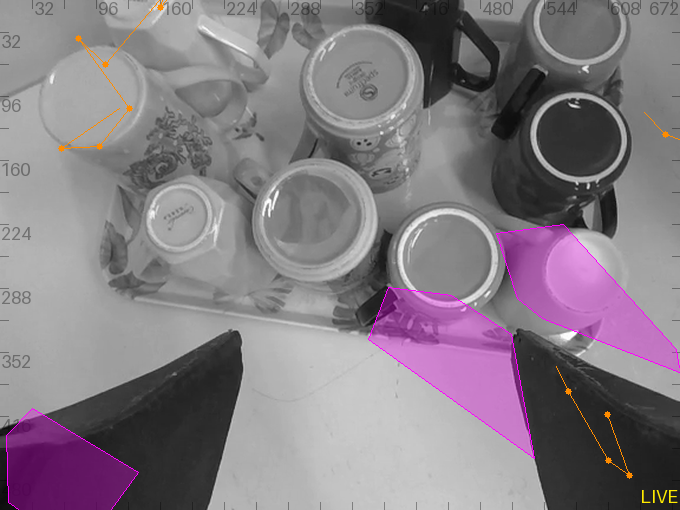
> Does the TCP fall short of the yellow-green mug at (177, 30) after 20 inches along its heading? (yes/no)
no
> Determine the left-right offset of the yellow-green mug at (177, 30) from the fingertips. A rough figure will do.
6 inches to the left
